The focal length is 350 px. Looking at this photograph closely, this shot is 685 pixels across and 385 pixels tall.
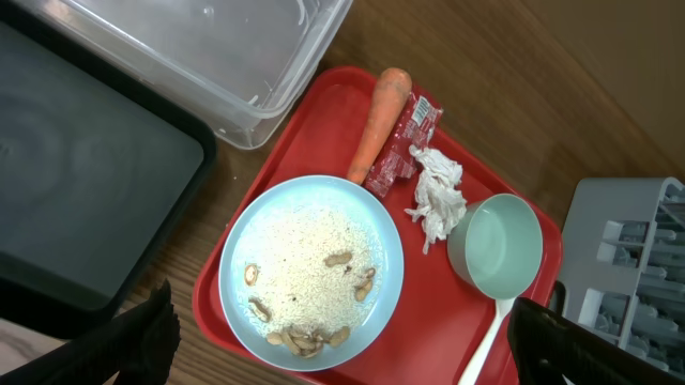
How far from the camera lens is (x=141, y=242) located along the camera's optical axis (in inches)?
11.58

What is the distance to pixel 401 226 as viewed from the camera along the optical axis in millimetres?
395

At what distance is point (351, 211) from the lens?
1.182 ft

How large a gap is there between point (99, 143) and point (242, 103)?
0.143 metres

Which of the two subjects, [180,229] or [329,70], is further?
[329,70]

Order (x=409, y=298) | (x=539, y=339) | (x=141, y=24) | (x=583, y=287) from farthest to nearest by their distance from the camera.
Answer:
(x=583, y=287)
(x=409, y=298)
(x=141, y=24)
(x=539, y=339)

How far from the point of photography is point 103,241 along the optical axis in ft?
0.930

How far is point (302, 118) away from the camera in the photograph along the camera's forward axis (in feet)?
1.148

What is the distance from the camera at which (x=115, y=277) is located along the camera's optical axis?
0.285m

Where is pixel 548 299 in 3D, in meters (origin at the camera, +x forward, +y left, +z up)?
(0.464, -0.277, -0.143)

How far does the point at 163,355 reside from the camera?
89 mm

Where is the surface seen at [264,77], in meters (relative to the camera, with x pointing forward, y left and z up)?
(0.343, 0.078, 0.115)

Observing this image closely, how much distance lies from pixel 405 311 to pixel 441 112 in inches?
9.09

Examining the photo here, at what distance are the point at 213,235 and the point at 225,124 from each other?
0.102 m

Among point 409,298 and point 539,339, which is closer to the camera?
point 539,339

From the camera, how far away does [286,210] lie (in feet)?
1.109

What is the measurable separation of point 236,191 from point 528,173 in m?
0.390
